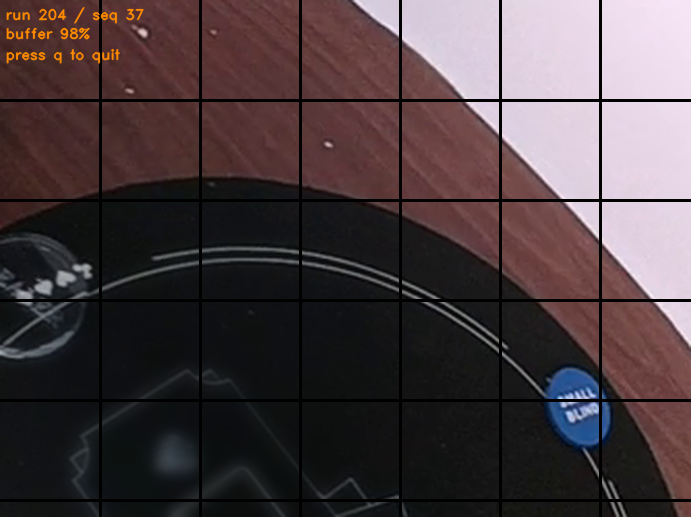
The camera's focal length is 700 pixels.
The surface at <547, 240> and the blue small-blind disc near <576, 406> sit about 5 in from each other.
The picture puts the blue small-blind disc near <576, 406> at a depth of 15 in.
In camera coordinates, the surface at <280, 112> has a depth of 17 in.
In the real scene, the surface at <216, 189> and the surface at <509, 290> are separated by 7 in, point to point.
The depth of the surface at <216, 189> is 15 in.
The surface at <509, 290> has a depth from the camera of 17 in.
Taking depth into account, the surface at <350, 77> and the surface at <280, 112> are 3 in apart.
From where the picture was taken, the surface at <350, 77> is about 19 in away.
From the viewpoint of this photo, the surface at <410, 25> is 20 in away.
